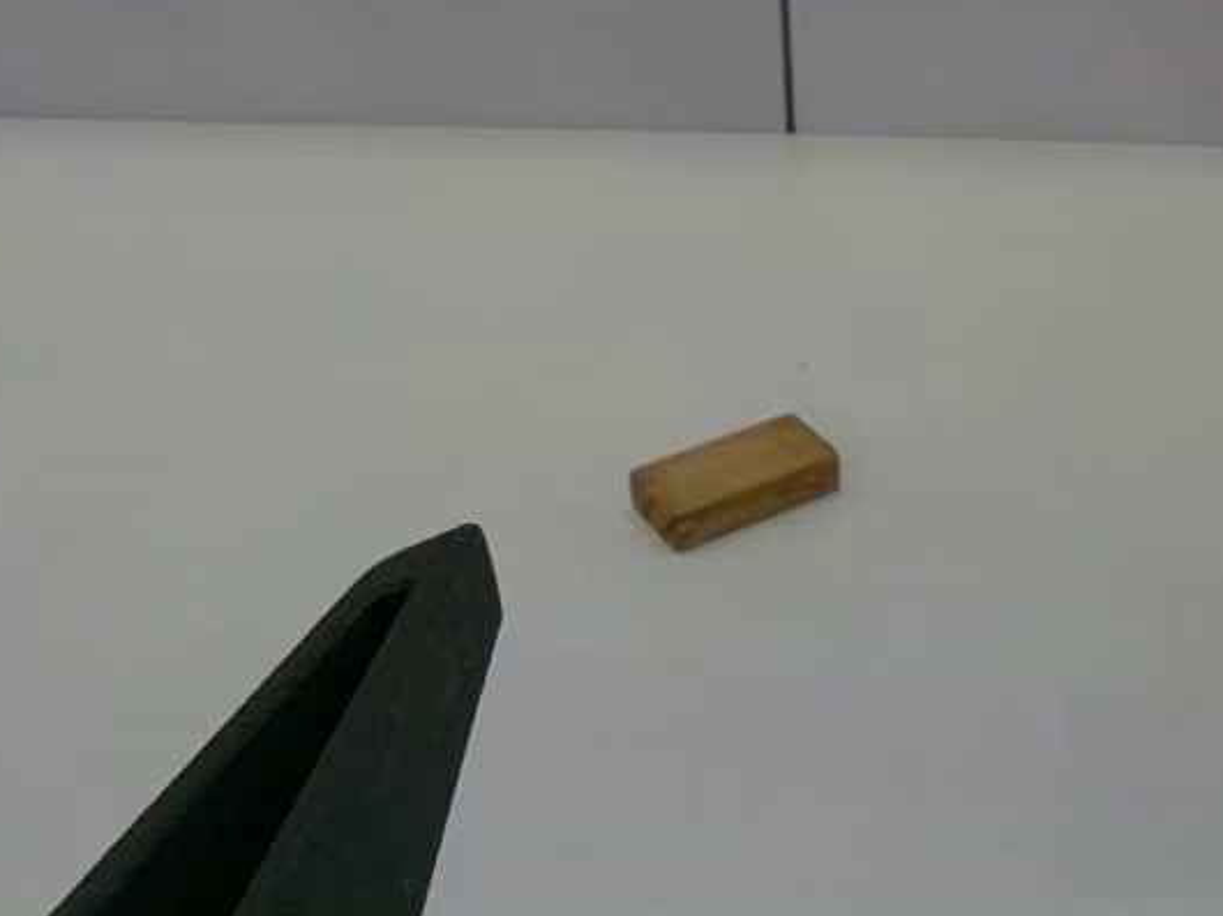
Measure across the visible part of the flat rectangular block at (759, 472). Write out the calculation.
Real size ≈ 7.0 cm
Edge pixels: (640, 517), (832, 445)
Size in pixels = √((832 - 640)² + (517 - 445)²) = 205 px
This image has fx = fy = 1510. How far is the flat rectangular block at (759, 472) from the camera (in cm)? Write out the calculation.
Distance = focal length × real size / size in pixels = 1510 × 7.0 / 205 = 51.6 cm
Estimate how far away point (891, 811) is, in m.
0.412
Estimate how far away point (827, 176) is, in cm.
67.7
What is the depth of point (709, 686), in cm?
44.4
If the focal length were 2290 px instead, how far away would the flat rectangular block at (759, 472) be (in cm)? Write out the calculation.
Distance = focal length × real size / size in pixels = 2290 × 7.0 / 205 = 78.2 cm
